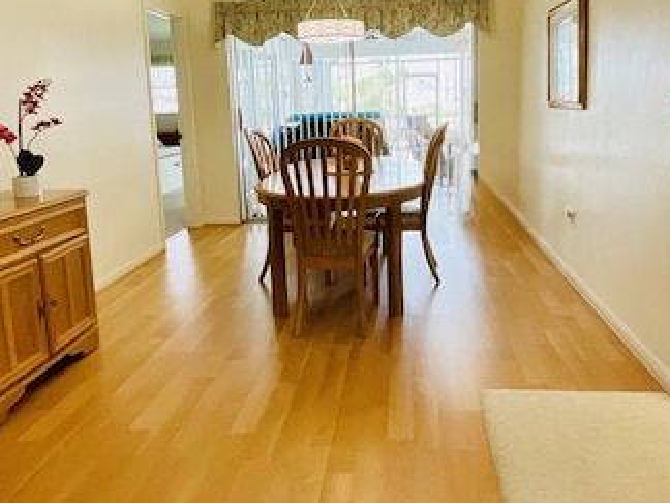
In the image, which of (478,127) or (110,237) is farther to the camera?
(478,127)

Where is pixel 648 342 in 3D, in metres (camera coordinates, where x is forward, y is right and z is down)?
(2.52, 1.44, 0.40)

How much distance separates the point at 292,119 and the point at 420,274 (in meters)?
2.70

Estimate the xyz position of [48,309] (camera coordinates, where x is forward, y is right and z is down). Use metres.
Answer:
(2.61, -1.28, 0.23)

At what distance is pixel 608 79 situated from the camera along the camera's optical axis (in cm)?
279

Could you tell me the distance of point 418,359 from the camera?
273cm

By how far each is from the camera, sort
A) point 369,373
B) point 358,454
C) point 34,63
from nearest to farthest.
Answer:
point 358,454, point 369,373, point 34,63

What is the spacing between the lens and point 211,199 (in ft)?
18.9

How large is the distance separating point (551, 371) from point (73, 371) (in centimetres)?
225

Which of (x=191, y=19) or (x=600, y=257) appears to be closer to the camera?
(x=600, y=257)

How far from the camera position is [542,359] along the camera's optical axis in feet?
8.77

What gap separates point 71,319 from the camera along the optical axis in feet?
9.16

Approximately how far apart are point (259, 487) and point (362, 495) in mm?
342

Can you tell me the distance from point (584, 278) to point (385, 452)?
195cm

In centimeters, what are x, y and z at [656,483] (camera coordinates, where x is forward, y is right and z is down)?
(184, 104, 73)

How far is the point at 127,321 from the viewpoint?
3379 mm

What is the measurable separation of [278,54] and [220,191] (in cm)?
155

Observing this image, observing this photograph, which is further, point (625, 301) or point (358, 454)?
point (625, 301)

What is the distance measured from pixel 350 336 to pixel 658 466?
152 centimetres

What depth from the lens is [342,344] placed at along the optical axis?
292 centimetres

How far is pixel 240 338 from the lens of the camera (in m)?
3.07

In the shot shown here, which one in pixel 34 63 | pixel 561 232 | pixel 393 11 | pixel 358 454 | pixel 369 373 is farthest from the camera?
pixel 393 11

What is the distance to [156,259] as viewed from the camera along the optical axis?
15.2 feet
